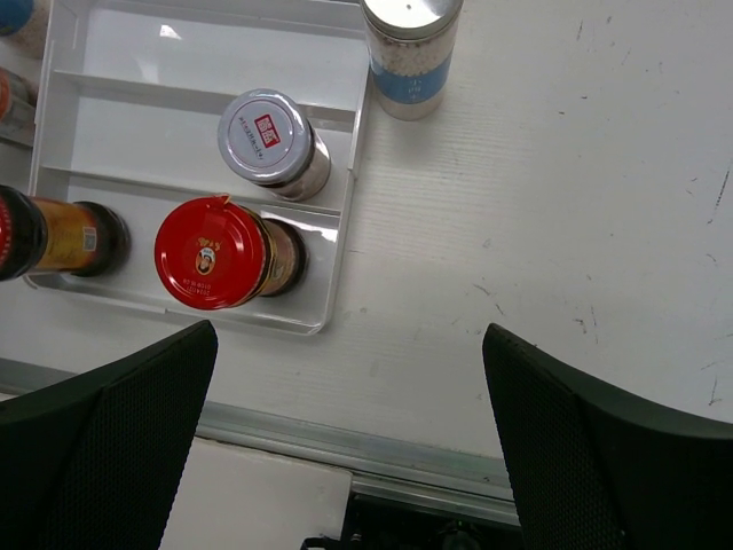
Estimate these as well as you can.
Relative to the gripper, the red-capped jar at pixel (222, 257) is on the left.
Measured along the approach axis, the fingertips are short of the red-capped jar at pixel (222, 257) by 4 inches.
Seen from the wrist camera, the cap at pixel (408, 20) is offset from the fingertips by 1 inch to the right.
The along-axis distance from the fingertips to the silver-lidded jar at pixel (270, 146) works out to 7 inches.
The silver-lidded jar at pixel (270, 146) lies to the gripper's left.
